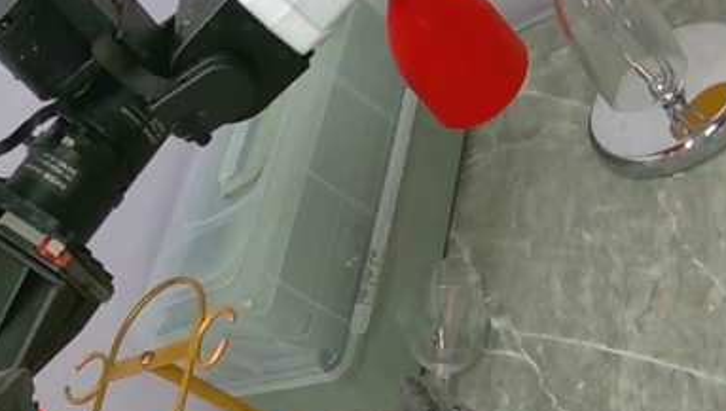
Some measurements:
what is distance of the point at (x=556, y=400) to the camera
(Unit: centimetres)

Somewhere near 65.5 centimetres.

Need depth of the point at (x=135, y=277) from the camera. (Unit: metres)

That's 0.802 metres.

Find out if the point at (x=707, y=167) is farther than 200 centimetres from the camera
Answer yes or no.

No.

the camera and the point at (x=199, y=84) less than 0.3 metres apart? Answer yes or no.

No.

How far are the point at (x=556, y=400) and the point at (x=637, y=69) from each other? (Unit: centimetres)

approx 27.4 centimetres

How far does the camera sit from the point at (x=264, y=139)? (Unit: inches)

Roughly 30.3 inches from the viewpoint.

